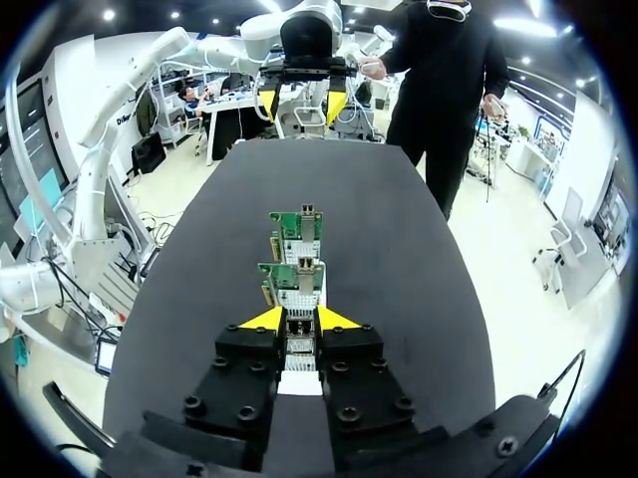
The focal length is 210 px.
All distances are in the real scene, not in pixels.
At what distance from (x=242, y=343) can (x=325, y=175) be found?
557 mm

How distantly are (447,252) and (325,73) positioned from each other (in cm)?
40.4

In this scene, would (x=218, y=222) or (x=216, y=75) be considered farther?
(x=216, y=75)

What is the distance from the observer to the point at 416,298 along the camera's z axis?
0.313 meters

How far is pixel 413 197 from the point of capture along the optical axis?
0.506m

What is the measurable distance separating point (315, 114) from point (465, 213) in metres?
2.034

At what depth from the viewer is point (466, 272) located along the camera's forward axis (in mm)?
335

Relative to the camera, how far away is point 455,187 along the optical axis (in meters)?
0.843

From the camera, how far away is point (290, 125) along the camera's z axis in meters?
2.423

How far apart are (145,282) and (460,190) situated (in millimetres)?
2686

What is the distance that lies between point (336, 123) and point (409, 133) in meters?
1.791

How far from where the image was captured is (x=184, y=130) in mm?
3235

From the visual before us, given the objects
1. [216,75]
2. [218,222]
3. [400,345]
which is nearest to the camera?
[400,345]

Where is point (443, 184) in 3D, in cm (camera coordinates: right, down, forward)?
(65.4, -23.1, 84.8)

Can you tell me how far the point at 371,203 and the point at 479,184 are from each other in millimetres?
2686

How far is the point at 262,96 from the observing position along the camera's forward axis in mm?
212

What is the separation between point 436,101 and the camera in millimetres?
614

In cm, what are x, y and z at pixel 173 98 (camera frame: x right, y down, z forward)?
(-239.8, -242.1, 264.1)

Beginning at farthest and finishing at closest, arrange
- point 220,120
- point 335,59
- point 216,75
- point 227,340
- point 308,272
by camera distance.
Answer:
1. point 216,75
2. point 220,120
3. point 335,59
4. point 308,272
5. point 227,340

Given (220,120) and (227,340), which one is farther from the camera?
(220,120)

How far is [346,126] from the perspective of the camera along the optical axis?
7.771 feet

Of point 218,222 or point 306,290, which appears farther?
point 218,222

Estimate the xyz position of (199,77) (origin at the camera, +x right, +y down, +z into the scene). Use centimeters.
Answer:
(-233.9, -338.5, 320.2)
